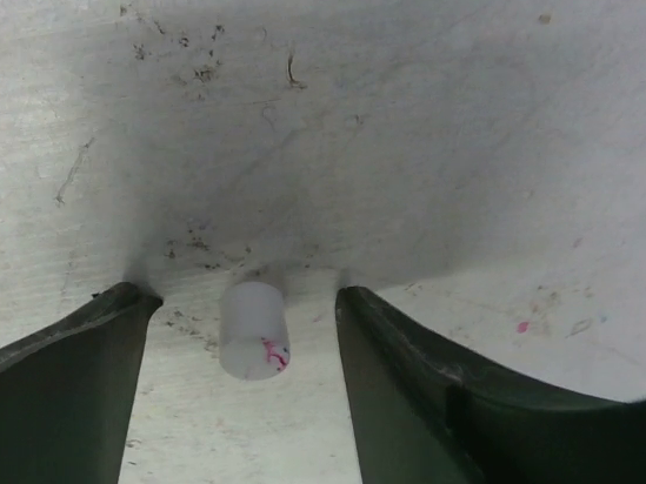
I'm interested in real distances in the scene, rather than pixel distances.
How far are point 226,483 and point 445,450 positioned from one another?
18.0 centimetres

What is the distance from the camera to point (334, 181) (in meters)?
0.133

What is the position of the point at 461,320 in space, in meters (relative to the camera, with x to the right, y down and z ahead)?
(0.044, 0.025, 0.175)

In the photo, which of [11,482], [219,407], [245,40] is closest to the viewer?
[11,482]

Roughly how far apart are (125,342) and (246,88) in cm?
6.6

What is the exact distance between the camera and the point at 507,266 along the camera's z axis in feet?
0.533

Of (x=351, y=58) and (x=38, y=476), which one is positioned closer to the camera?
(x=38, y=476)

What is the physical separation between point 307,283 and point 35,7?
0.100 m

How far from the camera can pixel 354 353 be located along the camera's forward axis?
124mm

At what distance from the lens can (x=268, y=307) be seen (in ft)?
0.471

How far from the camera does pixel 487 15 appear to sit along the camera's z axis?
114 mm

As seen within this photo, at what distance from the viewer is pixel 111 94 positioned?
0.355 feet

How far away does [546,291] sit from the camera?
173 millimetres

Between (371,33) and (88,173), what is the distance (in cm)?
7.4

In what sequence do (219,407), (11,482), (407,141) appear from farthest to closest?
1. (219,407)
2. (407,141)
3. (11,482)

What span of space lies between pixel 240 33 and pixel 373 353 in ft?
0.237

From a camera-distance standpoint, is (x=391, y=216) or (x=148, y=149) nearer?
(x=148, y=149)

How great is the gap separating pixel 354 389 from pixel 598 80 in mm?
93

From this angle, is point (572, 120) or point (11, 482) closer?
point (11, 482)

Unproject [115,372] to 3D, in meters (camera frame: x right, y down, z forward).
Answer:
(-0.047, 0.030, 0.110)

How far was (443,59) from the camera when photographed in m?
0.118

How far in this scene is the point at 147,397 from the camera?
17.6 cm

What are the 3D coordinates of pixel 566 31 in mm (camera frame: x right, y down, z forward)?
(53, -47, 119)
